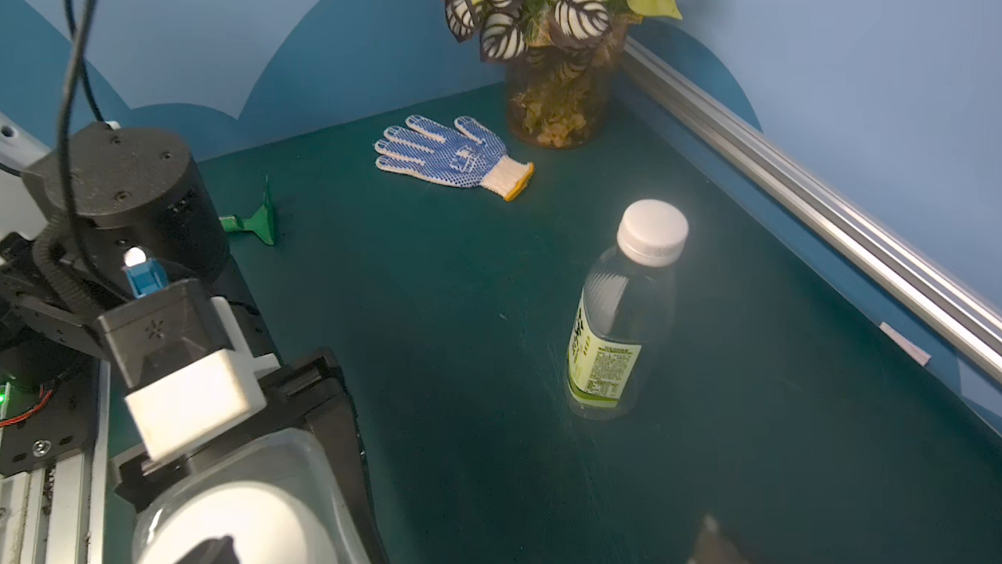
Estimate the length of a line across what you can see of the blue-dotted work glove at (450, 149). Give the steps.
Actual size: about 22.5 cm
Edges: (384, 133), (532, 170)
Size in the image = sqrt((532 - 384)^2 + (170 - 133)^2) = 153 px
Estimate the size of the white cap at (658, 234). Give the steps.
Actual size: about 3.9 cm
Edges: (621, 222), (684, 243)
Size in the image = sqrt((684 - 621)^2 + (243 - 222)^2) = 66 px
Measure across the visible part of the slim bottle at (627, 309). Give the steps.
Actual size: about 6.4 cm
Edges: (581, 298), (673, 321)
Size in the image = sqrt((673 - 581)^2 + (321 - 298)^2) = 95 px
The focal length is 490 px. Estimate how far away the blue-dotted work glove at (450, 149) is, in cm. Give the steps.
Distance from the camera = focal length * actual size / size in the image = 490 * 22.5 / 153 = 72.1 cm
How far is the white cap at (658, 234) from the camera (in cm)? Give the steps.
Distance from the camera = focal length * actual size / size in the image = 490 * 3.9 / 66 = 29.0 cm
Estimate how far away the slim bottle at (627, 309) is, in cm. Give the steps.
Distance from the camera = focal length * actual size / size in the image = 490 * 6.4 / 95 = 33.0 cm
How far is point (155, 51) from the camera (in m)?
0.607
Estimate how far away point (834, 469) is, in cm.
41.5
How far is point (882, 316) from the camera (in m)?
0.504
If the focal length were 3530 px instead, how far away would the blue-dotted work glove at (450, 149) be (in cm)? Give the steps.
Distance from the camera = focal length * actual size / size in the image = 3530 * 22.5 / 153 = 519.1 cm
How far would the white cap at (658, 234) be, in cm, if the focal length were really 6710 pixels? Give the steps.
Distance from the camera = focal length * actual size / size in the image = 6710 * 3.9 / 66 = 396.5 cm
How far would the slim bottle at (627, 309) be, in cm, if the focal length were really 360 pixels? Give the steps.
Distance from the camera = focal length * actual size / size in the image = 360 * 6.4 / 95 = 24.3 cm
